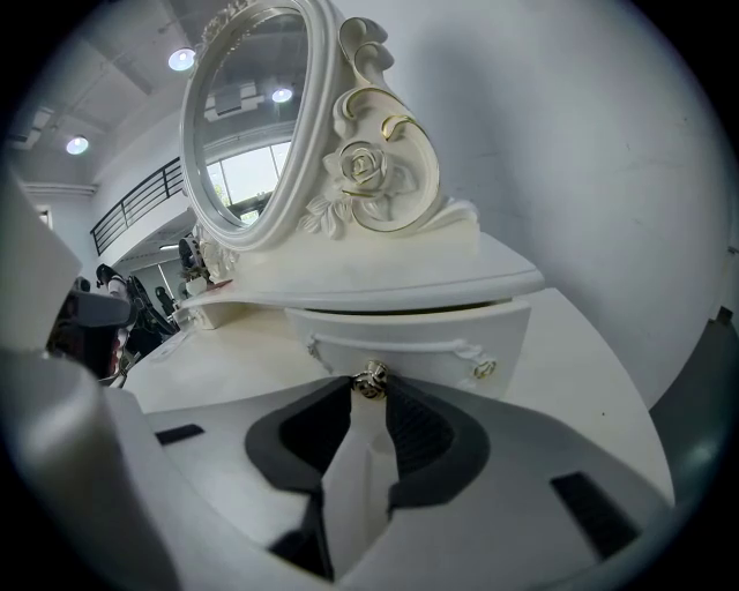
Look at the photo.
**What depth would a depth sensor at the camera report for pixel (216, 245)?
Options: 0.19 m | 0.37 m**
0.37 m

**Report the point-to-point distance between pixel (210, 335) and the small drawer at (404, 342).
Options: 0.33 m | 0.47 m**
0.47 m

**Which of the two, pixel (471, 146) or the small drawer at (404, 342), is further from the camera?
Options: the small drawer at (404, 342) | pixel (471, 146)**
pixel (471, 146)

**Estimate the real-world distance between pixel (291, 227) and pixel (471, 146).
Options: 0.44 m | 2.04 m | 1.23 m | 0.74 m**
0.44 m

